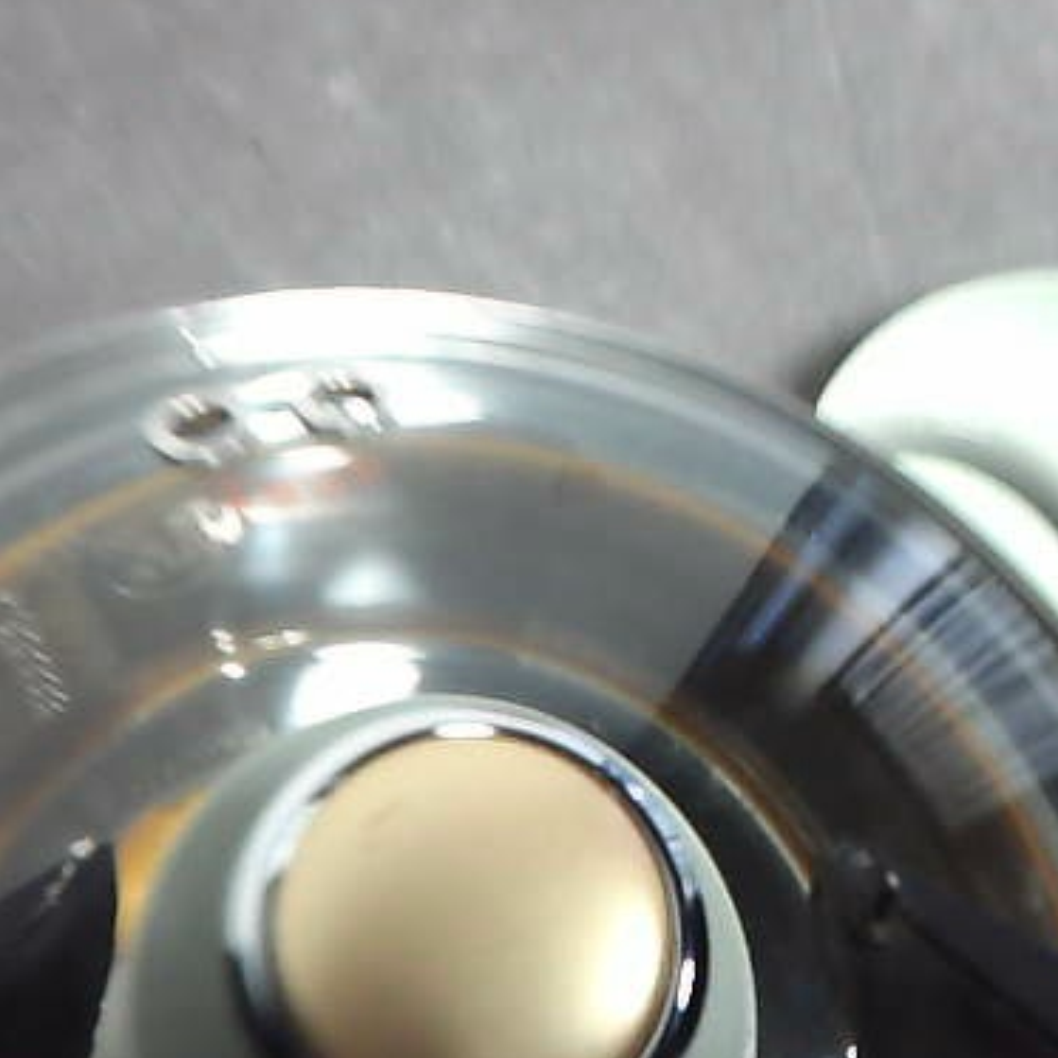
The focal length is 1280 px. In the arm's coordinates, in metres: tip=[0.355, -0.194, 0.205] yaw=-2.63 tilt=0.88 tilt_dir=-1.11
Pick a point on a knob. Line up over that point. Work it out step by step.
Knob: pixel (463, 945)
Where the gripper would land: (468, 883)
Error right in the image ≈ 0.000 m
Error up in the image ≈ -0.009 m
Image right, in the arm's axes = (cos(yaw), sin(yaw)) = (cos(-2.63), sin(-2.63)) = (-0.872, -0.490)
Image up, in the arm's axes = (-sin(yaw), cos(yaw)) = (0.490, -0.872)
Move = error right × image right + error up × image up = 0.000 × (-0.872, -0.490) + (-0.009) × (0.490, -0.872) = (-0.004, 0.008) m
Goal = tip + move = (0.355, -0.194) + (-0.004, 0.008) = (0.351, -0.186) m
Length of the move = √((-0.004)² + 0.008²) = 0.009 m
Lined up before the move (within 0.02 m)? 0.009 < 0.02, so yes
